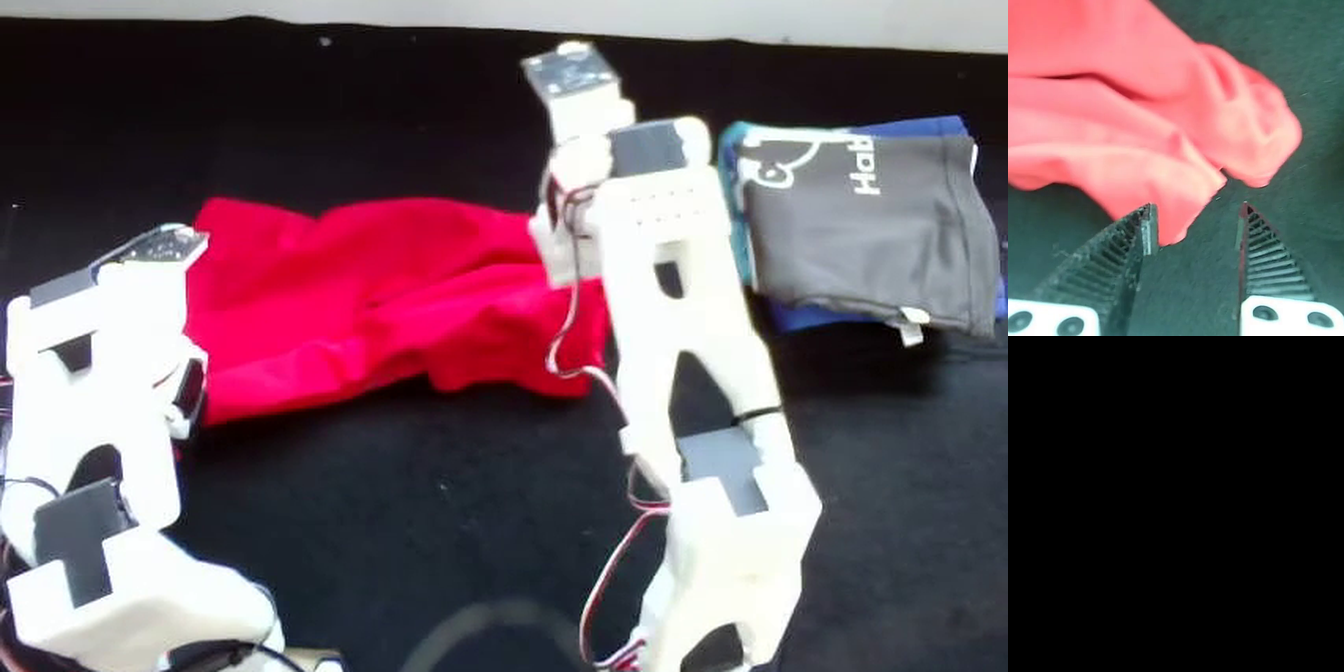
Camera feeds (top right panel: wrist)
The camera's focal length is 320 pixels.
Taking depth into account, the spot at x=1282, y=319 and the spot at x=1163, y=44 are 5.9 inches apart.
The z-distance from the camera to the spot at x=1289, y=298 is 3.3 inches.
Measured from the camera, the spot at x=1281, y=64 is 7.8 inches away.
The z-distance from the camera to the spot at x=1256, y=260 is 3.9 inches.
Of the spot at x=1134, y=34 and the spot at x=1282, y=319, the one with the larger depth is the spot at x=1134, y=34.
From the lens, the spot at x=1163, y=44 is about 7.0 inches away.
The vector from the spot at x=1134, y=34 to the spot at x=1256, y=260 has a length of 5.5 inches.
